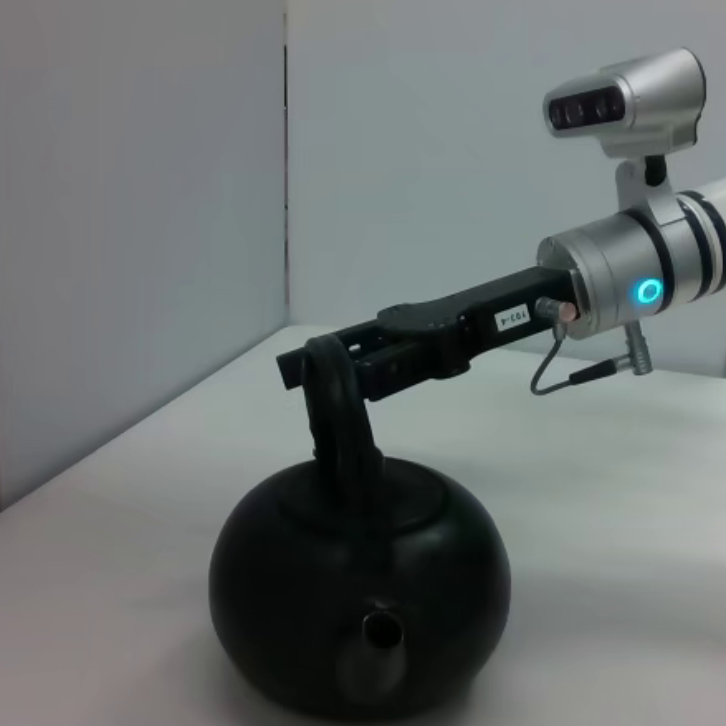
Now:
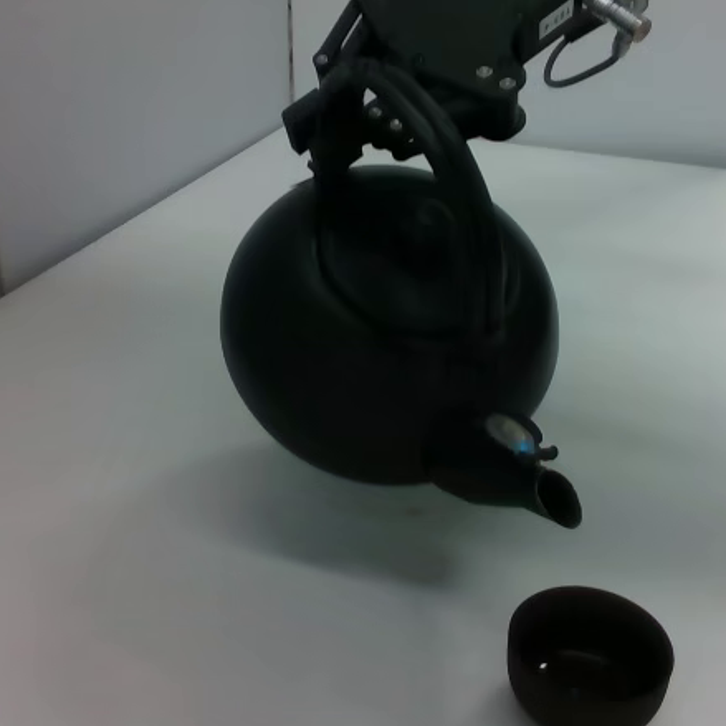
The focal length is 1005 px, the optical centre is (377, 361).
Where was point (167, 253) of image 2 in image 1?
[163, 465]
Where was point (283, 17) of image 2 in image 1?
[280, 233]
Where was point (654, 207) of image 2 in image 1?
[637, 415]
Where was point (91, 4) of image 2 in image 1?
[100, 233]
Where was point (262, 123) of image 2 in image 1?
[257, 330]
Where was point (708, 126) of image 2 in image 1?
[686, 336]
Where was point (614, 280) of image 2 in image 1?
[602, 492]
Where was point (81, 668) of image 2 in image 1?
out of view
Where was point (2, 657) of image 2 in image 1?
out of view
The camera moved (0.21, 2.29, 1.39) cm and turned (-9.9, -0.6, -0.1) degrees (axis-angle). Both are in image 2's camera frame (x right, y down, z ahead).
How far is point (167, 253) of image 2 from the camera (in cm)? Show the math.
In image 1: (163, 465)
Lens distortion: small
Without the rotation = (163, 465) rotated by (9.9, 0.6, 0.1) degrees = (175, 290)
Shift in y = 290 - 253 = 37 px
Pixels from centre = 290 - 361 = -71 px
Depth = (focal length * move down - pixels from centre * move ahead) / shift = (1005 * 2.29 - (-71) * 1.39) / 37 = (2301.45 - (-98.69)) / 37 = 2400.14 / 37 = 64.9 cm
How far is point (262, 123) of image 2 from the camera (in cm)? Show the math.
In image 1: (257, 330)
Lens distortion: small
Without the rotation = (257, 330) rotated by (9.9, 0.6, 0.1) degrees = (266, 153)
Shift in y = 153 - 123 = 30 px
Pixels from centre = 153 - 361 = -208 px
Depth = (focal length * move down - pixels from centre * move ahead) / shift = (1005 * 2.29 - (-208) * 1.39) / 30 = (2301.45 - (-289.12)) / 30 = 2590.57 / 30 = 86.4 cm
